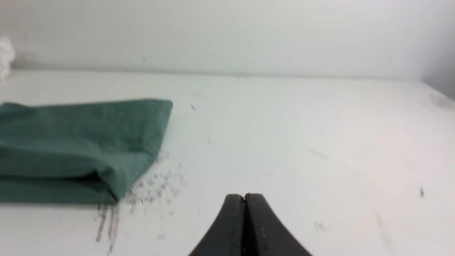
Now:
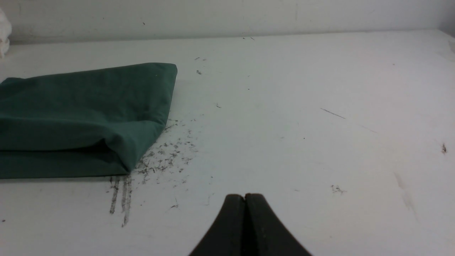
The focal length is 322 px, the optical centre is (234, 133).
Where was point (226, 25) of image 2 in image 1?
[222, 64]
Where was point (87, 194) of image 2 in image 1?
[75, 222]
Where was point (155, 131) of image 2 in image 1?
[146, 163]
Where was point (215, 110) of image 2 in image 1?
[206, 145]
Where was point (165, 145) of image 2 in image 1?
[155, 176]
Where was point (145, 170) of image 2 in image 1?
[133, 200]
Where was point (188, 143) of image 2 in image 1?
[178, 176]
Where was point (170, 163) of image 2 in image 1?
[159, 194]
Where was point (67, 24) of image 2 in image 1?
[69, 55]
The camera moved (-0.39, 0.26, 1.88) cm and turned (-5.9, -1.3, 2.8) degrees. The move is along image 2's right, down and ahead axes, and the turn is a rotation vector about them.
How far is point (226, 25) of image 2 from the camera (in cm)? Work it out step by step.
Match in image 1: (222, 64)
Lens distortion: small
Corrected for the turn = (222, 64) rotated by (5.9, 1.3, -2.8) degrees = (225, 29)
Parallax in y = 29 − 25 = 4 px, too small to triangulate
Estimated depth ≈ 74.4 cm
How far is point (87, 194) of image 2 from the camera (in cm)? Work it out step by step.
Match in image 1: (75, 222)
Lens distortion: small
Corrected for the turn = (75, 222) rotated by (5.9, 1.3, -2.8) degrees = (91, 194)
Parallax in x = 91 − 87 = 4 px, too small to triangulate
Estimated depth ≈ 32.4 cm
